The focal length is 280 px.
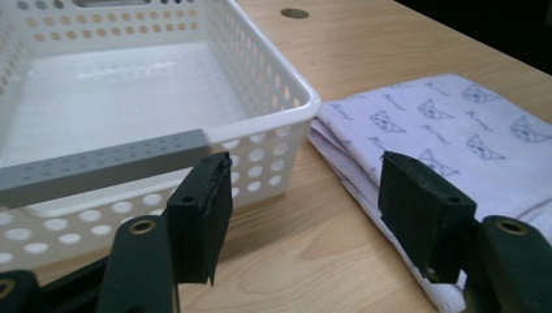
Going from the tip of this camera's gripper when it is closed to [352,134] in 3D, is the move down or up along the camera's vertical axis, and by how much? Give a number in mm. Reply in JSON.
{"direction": "up", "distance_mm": 24}

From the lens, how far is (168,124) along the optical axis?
0.253 metres

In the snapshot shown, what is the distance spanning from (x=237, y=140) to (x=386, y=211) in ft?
0.258

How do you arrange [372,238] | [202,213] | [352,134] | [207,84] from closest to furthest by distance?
[202,213], [372,238], [352,134], [207,84]

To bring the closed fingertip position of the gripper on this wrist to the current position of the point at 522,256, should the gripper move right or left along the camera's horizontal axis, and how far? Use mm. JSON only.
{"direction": "right", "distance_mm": 38}

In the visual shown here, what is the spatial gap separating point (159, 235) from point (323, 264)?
0.132 metres

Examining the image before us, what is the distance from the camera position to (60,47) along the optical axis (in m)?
0.313

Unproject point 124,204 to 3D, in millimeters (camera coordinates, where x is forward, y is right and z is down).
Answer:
(146, -79, 24)

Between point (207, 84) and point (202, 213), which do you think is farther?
point (207, 84)

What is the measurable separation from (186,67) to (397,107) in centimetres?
23.1

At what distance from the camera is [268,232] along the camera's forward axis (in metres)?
0.186

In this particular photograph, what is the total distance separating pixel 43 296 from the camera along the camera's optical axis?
56 mm

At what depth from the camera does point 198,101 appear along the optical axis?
281 mm

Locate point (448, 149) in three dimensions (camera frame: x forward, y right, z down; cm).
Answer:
(22.0, 13.5, -0.6)

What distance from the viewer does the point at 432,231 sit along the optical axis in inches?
2.85

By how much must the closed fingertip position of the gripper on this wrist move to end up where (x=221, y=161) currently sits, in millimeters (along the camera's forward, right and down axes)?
(-20, -27, -6)

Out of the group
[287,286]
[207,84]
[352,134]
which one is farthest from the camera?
[207,84]

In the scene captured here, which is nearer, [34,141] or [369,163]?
[369,163]

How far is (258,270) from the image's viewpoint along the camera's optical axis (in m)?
0.168

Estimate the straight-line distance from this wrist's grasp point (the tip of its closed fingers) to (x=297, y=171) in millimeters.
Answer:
113

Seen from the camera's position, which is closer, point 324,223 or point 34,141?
point 324,223

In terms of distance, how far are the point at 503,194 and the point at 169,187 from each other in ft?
0.710

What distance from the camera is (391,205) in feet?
0.304

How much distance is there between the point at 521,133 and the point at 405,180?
0.777 feet

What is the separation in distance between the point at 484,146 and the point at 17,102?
15.97 inches

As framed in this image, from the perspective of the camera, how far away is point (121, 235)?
63mm

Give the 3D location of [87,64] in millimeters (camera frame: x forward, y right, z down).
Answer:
(311, -209, -102)
